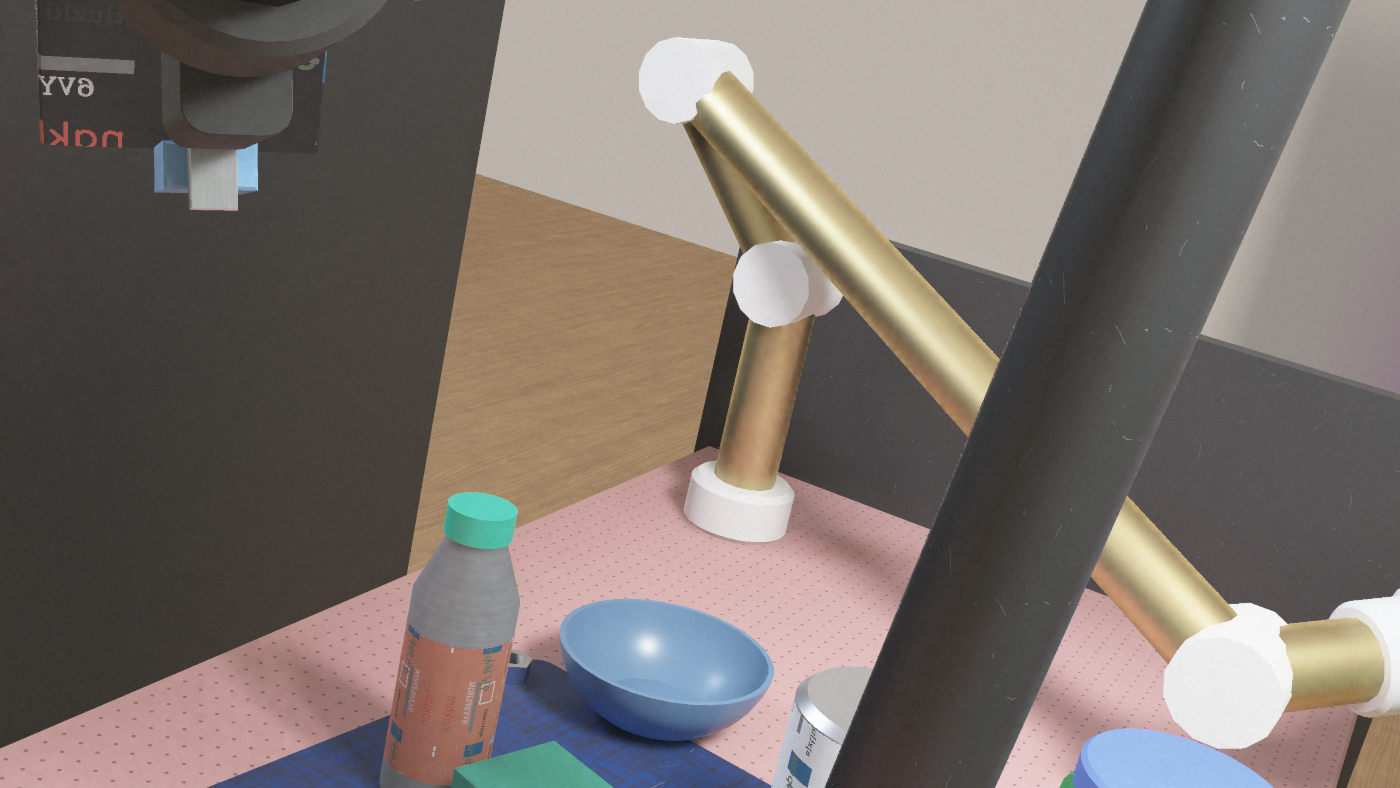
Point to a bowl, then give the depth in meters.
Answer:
(663, 667), 0.862 meters

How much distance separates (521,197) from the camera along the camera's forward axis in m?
5.763

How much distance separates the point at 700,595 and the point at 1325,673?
370 millimetres

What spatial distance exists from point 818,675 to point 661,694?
0.199m

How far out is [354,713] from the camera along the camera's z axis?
0.769 m

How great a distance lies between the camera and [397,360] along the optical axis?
4.366 feet

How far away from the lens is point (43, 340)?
0.990 m

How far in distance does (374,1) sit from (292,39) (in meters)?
0.021

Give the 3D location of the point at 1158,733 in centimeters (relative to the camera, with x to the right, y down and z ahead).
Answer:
(18.7, 13.8, 65.1)

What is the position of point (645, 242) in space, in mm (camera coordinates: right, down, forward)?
(-187, -519, 5479)

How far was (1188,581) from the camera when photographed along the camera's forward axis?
79.1 cm

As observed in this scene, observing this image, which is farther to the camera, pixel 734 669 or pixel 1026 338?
pixel 734 669

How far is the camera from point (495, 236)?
5085 mm

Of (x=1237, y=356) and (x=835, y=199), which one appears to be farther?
(x=1237, y=356)

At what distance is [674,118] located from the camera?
41.28 inches

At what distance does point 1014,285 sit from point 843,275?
22.6 cm

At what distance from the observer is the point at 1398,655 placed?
2.541ft

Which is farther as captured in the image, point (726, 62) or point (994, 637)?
point (726, 62)
